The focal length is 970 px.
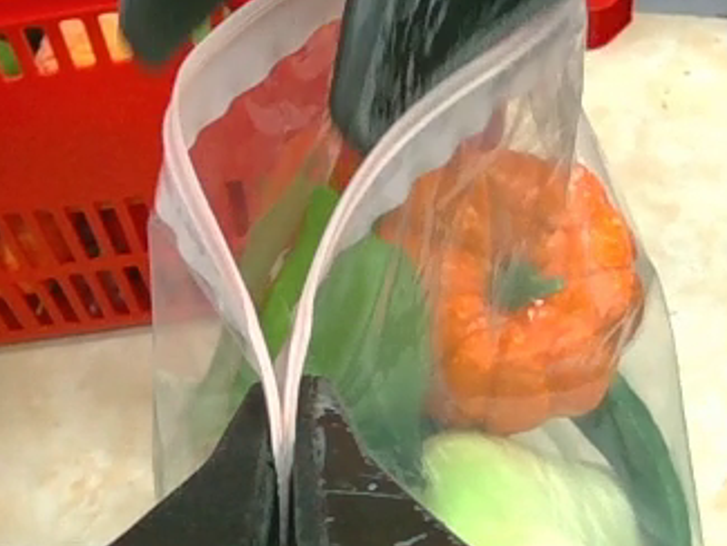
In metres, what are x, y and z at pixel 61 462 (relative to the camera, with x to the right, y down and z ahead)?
(-0.155, 0.097, 0.484)

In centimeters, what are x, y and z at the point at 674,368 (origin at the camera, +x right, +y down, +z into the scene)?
(14.9, 4.6, 47.9)

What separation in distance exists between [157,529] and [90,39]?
324 millimetres

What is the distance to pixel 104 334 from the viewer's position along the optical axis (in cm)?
54.2

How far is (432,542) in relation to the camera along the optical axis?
0.088 meters

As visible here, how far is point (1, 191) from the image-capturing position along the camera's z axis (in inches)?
17.31

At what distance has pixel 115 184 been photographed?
44.5 cm

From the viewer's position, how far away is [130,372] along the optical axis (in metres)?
0.521

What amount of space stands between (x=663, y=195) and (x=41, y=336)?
36.8 cm

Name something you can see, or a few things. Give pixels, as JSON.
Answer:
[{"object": "pinkish zipper", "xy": [247, 325]}]

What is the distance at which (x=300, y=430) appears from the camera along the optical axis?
12.0 cm

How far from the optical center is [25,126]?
16.21 inches

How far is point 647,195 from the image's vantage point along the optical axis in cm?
58.1

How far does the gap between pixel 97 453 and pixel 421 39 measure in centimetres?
38.5

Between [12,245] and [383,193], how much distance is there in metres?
0.354
